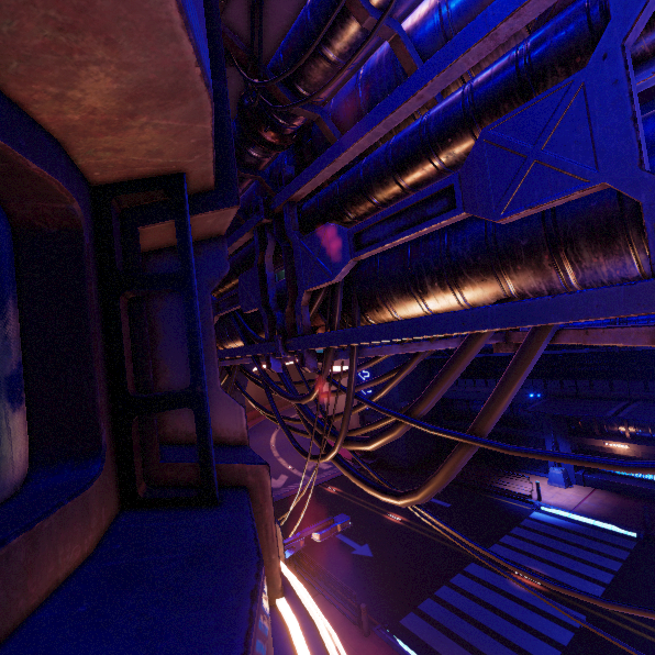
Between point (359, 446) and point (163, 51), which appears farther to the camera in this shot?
point (359, 446)

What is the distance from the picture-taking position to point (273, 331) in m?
5.92

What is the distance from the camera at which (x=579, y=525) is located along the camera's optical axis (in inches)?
724

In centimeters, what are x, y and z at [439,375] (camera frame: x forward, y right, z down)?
(405, 128, 55)

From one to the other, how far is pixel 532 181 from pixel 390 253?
6.22 feet

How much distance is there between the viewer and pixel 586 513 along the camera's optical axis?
1908 cm

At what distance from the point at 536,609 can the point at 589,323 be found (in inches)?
603

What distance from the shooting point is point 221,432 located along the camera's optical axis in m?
2.39

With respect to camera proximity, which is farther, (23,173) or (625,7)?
(625,7)

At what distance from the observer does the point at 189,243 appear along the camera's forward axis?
169 centimetres

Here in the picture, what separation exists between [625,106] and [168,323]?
119 inches

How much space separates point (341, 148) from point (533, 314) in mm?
2795

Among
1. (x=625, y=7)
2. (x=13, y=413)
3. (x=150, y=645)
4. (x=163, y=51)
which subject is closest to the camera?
(x=150, y=645)

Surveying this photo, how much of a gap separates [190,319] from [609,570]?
69.1ft

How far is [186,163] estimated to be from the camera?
164cm

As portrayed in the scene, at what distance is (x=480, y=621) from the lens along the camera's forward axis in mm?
13194

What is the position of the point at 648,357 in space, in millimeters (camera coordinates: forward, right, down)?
(20047, 18267, 1715)

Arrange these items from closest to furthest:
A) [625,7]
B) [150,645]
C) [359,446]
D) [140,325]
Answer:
1. [150,645]
2. [140,325]
3. [625,7]
4. [359,446]

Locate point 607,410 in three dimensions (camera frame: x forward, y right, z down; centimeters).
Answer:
(1807, 1433, 425)

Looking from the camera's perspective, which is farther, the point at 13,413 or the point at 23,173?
the point at 13,413

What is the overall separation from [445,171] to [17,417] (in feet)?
13.1

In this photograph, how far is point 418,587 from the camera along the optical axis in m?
15.3

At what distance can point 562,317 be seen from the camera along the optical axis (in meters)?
2.33
